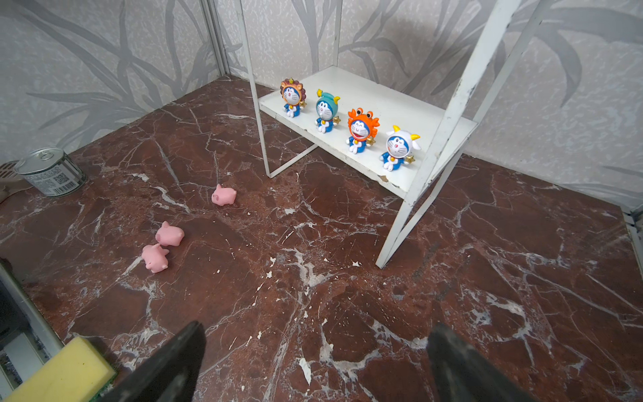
Q: In a selfie-style mirrored version of this photo, is the pig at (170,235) on the left side?
A: no
Q: Would moving the yellow sponge rightward in the camera view bring it horizontally closer to the orange crab figurine at (362,124)?
A: yes
Q: From the wrist camera's view, if the gripper slides right, is it moving toward or away from the yellow sponge?
A: away from
Q: If the image were flipped left-to-right, on which side of the pig would the orange crab figurine at (362,124) be, right or left?
A: left
